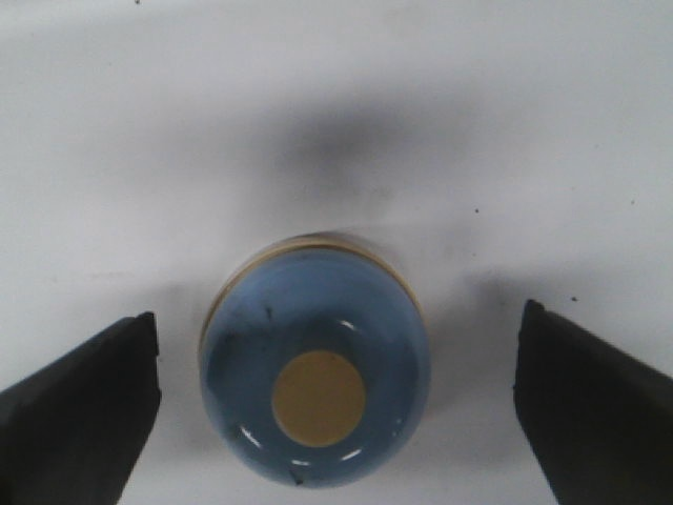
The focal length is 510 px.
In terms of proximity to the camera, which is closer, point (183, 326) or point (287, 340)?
point (287, 340)

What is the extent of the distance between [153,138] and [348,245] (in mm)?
66

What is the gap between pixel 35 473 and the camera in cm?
6.7

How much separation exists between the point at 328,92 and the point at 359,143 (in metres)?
0.018

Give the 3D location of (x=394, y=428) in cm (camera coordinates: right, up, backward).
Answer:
(1.4, -4.8, -12.4)

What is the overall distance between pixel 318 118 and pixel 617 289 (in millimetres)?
106

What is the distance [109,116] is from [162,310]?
5.9 centimetres

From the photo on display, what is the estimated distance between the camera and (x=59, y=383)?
0.073m

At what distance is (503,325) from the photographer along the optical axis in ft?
0.523

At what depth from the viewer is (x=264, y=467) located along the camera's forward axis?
0.403ft

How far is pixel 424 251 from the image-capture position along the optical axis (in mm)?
158

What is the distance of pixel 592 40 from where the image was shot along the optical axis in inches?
6.27

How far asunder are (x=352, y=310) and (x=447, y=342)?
0.164 feet

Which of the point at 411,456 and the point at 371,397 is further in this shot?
the point at 411,456

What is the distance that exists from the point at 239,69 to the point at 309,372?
91 millimetres

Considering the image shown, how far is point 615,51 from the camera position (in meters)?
0.160

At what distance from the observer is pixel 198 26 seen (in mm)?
153

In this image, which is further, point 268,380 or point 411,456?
point 411,456

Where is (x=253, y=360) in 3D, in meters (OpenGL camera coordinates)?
(-0.019, -0.030, -0.120)

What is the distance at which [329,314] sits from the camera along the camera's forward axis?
0.121m

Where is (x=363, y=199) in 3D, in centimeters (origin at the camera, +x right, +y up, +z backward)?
(0.8, 0.9, -15.6)
